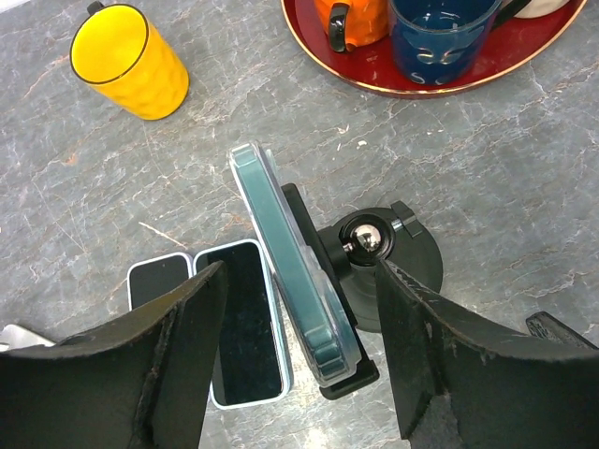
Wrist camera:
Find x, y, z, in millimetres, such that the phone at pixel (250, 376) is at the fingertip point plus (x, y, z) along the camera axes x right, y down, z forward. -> (-48, 119, 184)
